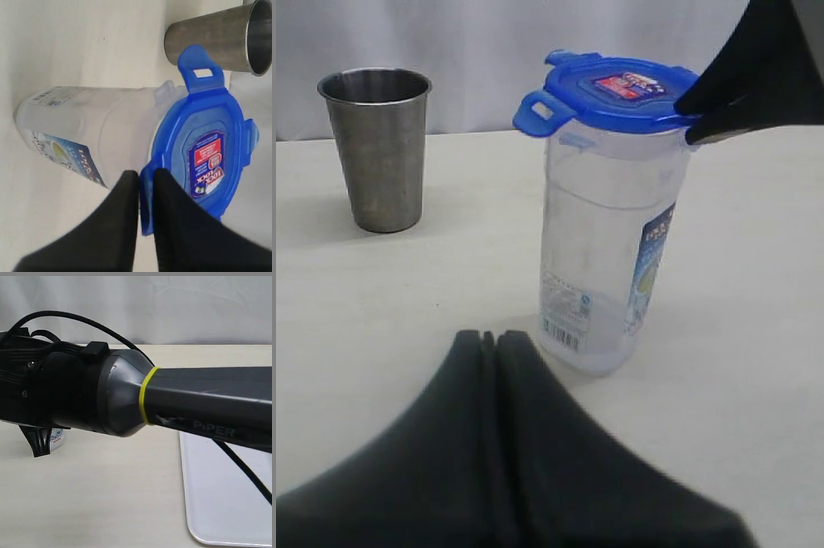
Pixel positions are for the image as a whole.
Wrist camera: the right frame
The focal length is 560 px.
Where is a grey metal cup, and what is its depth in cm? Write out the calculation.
Position in the image: (378, 149)
Endpoints: (374, 68), (374, 232)
Size in pixels = 232 - 68 = 164 px
Real size ≈ 14.2 cm
Distance = focal length × real size / size in pixels = 560 × 14.2 / 164 = 48.5 cm
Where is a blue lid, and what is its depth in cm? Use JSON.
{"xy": [613, 91], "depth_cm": 27.5}
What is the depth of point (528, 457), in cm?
6.9
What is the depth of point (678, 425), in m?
0.340
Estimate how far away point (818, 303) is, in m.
0.441
